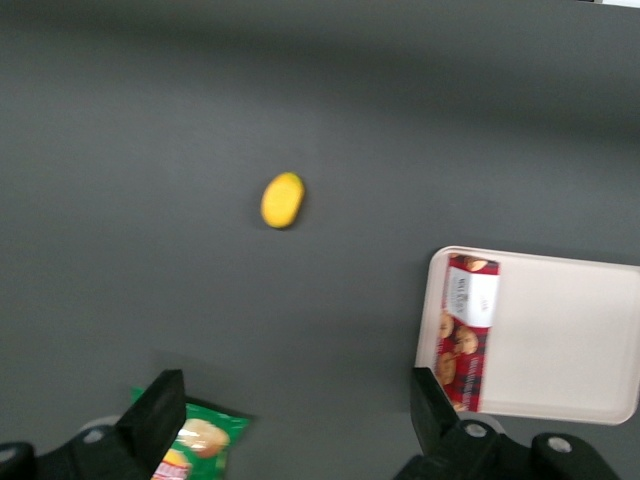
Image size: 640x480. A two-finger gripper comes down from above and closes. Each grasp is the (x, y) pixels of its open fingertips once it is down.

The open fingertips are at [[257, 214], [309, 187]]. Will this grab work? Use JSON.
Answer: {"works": true}

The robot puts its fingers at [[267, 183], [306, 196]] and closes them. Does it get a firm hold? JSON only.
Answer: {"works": true}

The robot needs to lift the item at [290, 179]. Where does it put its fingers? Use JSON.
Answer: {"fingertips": [[261, 192], [305, 208]]}

